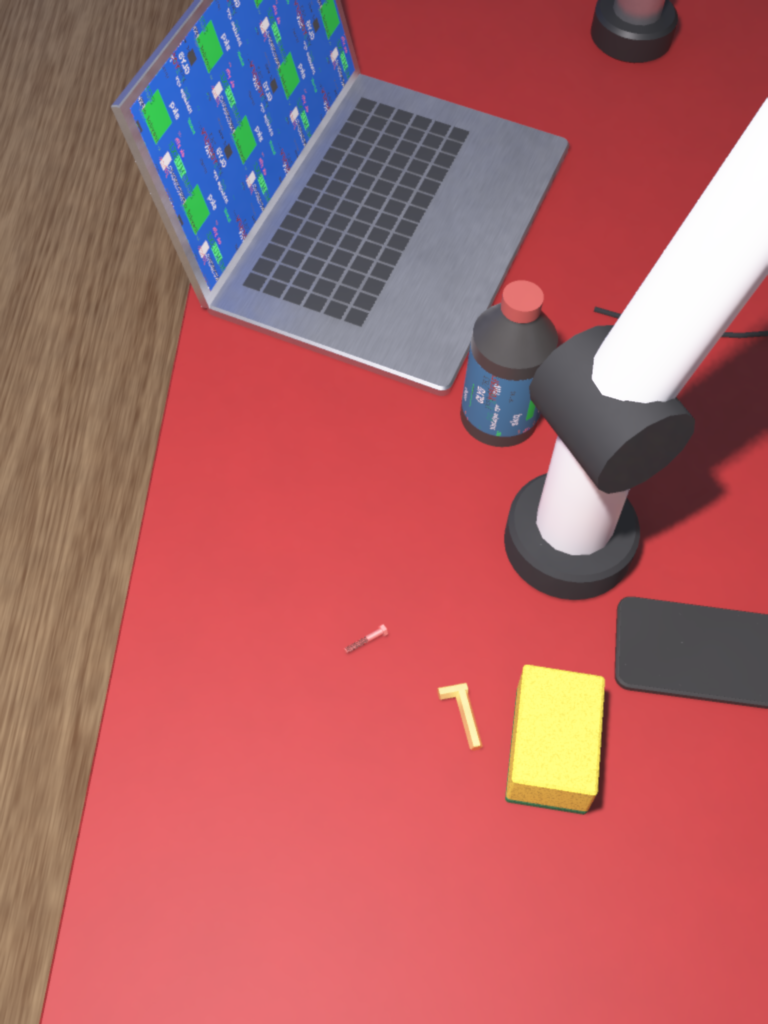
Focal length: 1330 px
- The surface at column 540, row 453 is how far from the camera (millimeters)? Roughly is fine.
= 1078
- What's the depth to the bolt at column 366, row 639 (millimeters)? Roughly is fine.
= 974
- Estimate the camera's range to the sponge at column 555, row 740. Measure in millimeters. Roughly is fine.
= 900
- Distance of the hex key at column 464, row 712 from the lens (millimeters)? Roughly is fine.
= 944
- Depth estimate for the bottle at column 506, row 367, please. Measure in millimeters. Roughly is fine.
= 994
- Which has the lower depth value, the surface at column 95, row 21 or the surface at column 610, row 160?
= surface at column 610, row 160
